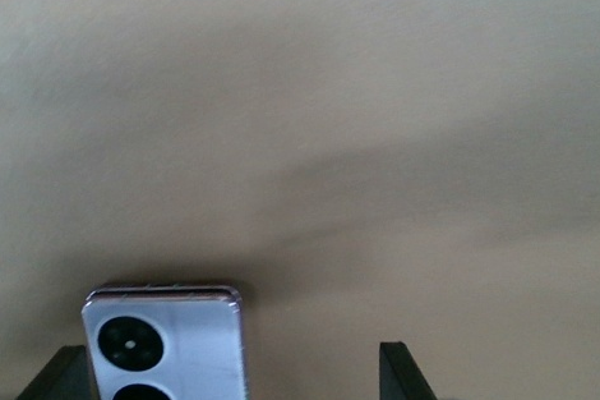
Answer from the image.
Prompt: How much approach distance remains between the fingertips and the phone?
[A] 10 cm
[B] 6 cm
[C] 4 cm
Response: B

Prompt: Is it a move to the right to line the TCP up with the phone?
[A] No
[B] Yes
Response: A

